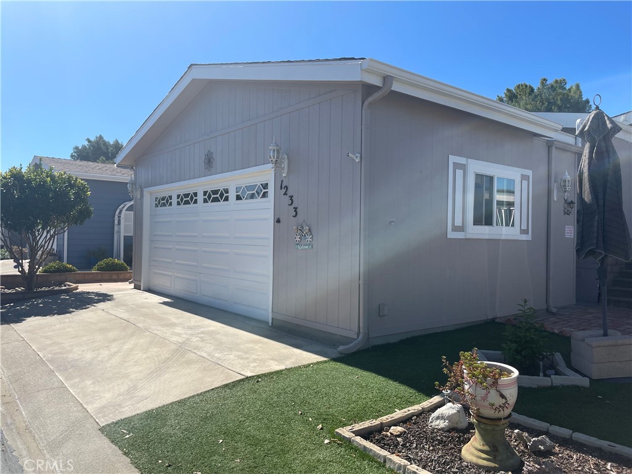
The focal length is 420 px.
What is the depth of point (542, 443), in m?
2.709
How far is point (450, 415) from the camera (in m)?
3.029
